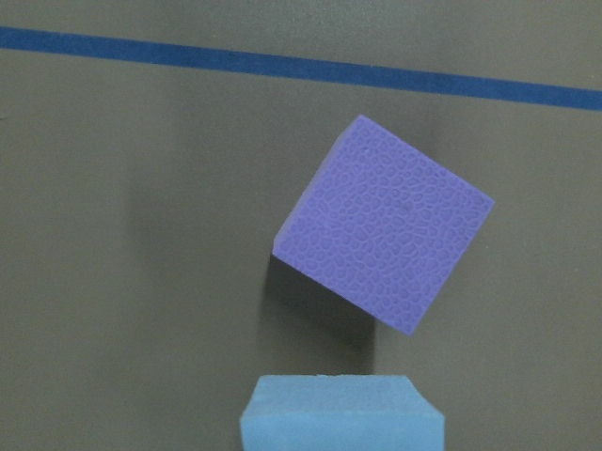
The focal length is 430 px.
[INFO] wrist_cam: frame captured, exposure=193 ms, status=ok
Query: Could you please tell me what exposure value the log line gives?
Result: 193 ms
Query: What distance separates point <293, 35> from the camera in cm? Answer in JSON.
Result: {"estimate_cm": 21.1}
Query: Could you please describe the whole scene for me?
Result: A purple block with a textured face sits at an angle on a plain grey-brown surface. A dark blue stripe crosses the surface near the top of the picture. A light blue, block-like object reaches into view at the bottom edge.
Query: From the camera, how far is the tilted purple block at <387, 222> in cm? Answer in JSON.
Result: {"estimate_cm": 15.9}
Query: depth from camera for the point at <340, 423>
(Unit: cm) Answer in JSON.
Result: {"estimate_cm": 12.3}
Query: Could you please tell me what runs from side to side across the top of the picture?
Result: It is a dark blue stripe that looks like a line of tape.
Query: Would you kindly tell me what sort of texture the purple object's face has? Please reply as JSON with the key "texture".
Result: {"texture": "irregular, pebbled cells, like leather grain"}
